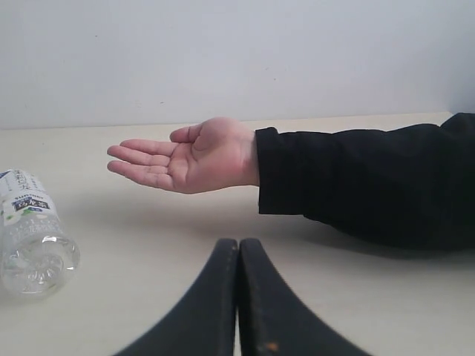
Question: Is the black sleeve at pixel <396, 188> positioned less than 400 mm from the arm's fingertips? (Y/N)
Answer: Y

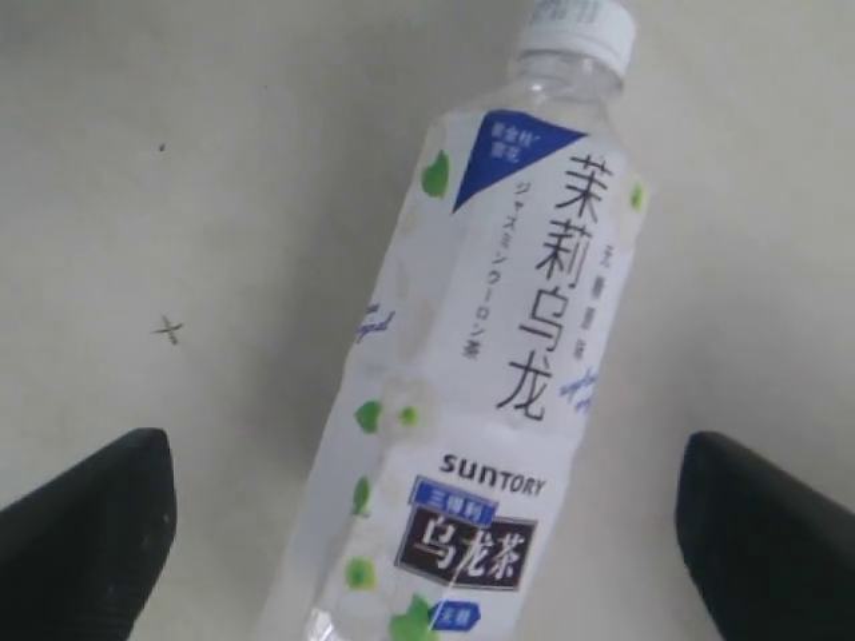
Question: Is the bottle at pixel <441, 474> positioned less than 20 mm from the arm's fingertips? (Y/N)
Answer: N

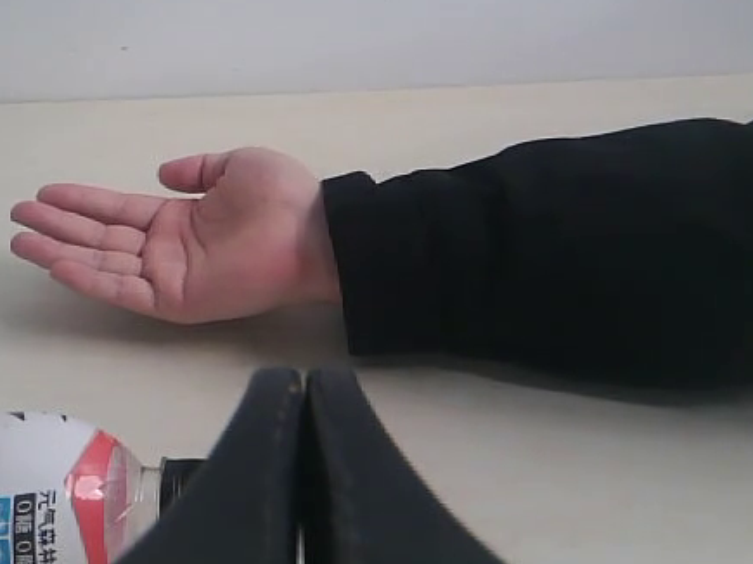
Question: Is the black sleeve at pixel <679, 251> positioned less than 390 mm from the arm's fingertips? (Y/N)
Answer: Y

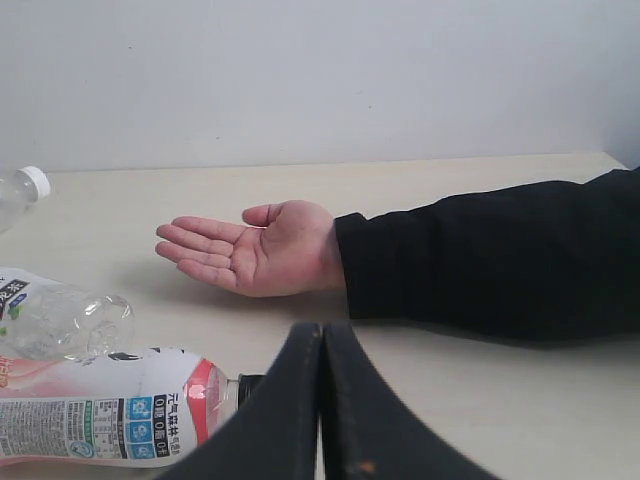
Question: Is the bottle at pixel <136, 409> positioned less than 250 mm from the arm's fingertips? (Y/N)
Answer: Y

